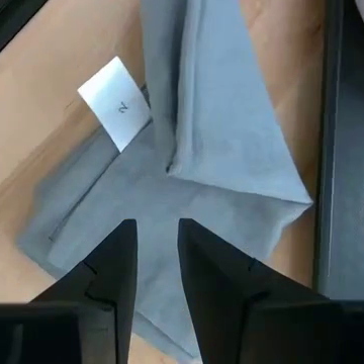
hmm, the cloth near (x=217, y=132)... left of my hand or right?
right
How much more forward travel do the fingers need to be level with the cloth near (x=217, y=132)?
roughly 9.1 cm
